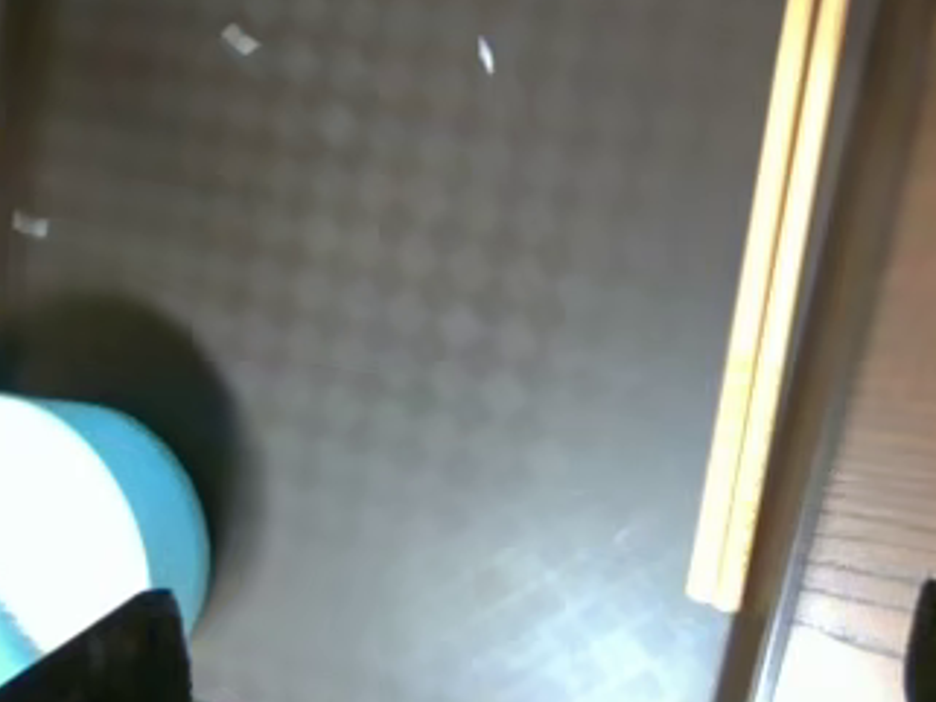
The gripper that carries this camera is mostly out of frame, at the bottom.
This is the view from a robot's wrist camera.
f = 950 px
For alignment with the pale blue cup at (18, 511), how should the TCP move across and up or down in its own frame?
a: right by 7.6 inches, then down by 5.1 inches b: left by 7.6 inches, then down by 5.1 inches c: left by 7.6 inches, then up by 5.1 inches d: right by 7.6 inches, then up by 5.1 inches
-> b
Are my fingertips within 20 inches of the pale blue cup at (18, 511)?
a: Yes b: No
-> a
